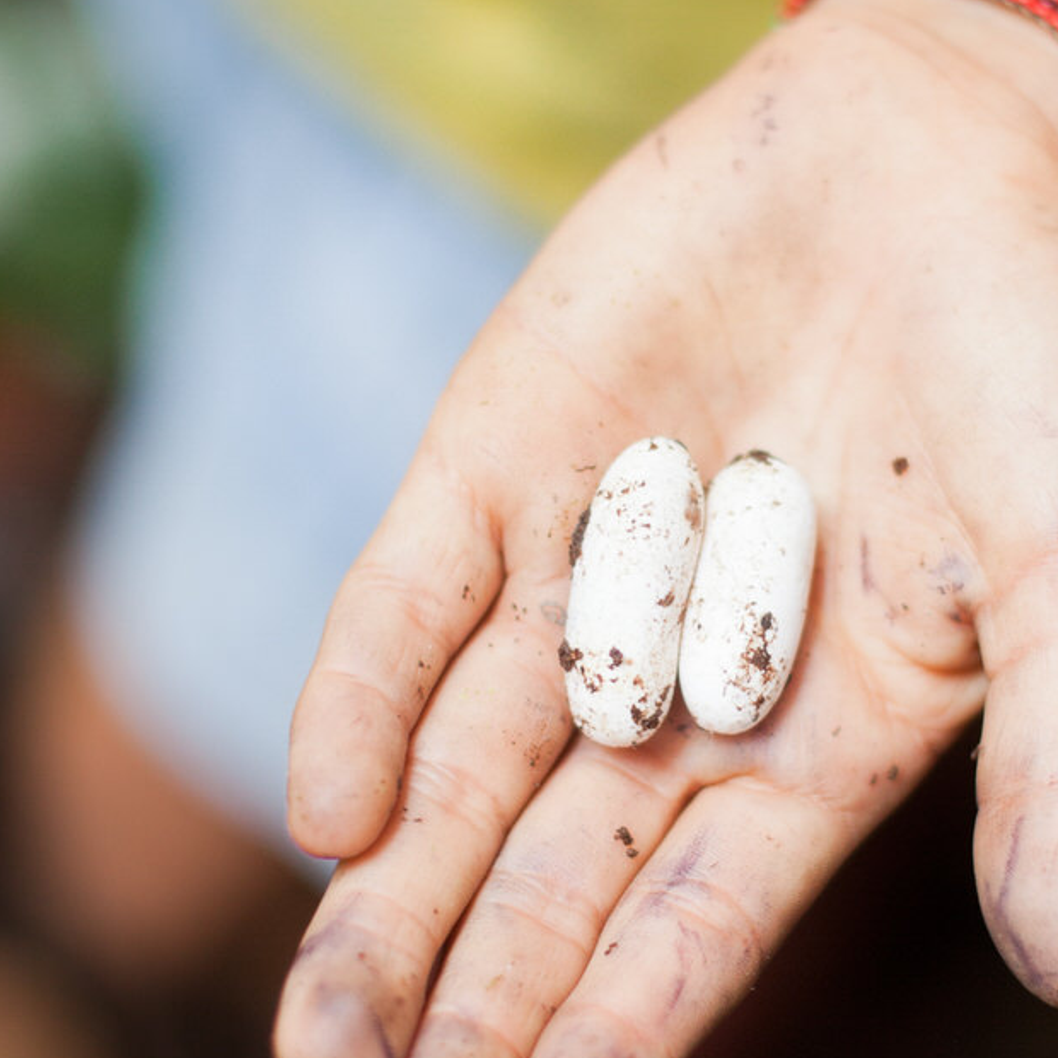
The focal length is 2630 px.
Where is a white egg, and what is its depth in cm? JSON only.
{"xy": [630, 591], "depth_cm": 28.1}
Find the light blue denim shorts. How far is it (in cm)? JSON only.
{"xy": [244, 203], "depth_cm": 42.7}
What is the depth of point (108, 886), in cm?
50.1
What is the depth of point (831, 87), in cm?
28.2
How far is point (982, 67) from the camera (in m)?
0.280
